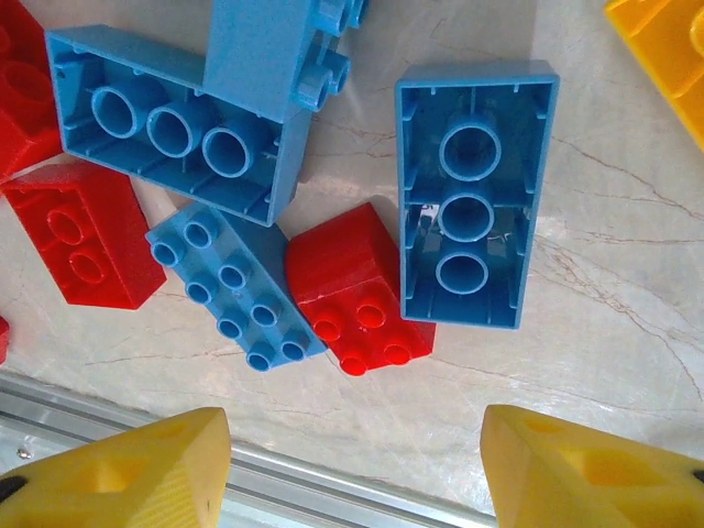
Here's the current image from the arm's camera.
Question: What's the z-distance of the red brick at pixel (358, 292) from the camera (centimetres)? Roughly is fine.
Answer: 13 cm.

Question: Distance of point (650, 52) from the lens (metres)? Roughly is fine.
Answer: 0.09 m.

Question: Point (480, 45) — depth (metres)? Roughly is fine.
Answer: 0.10 m.

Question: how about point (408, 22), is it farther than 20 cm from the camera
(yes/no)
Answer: No.

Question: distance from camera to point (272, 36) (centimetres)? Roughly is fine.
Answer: 8 cm.

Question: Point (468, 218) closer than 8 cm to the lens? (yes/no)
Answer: No.

